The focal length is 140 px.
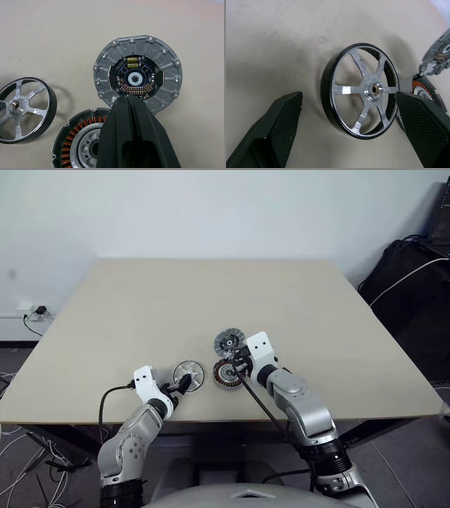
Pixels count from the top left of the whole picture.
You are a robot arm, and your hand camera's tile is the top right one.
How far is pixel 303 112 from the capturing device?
0.101 metres

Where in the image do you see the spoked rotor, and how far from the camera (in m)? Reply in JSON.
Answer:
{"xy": [361, 91], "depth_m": 0.106}

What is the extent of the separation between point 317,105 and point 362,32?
0.407ft

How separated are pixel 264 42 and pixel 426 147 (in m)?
0.125

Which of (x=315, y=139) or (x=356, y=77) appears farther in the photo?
(x=356, y=77)

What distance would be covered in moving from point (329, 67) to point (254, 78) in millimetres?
52

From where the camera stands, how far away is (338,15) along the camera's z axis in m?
0.167

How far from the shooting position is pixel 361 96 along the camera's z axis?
10.6cm

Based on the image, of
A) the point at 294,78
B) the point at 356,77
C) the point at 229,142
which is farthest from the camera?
the point at 356,77

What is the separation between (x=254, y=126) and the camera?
0.198 ft

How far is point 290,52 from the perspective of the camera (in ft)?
0.366

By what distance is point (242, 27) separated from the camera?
0.098m

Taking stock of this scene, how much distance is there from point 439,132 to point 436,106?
1.6 cm

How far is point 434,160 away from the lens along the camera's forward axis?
2.43 inches

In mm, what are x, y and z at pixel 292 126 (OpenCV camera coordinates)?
(-26, 25, 79)

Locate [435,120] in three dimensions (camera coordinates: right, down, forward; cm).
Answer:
(4.6, 1.7, 6.1)

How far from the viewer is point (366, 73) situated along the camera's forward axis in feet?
0.364

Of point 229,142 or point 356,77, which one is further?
point 356,77
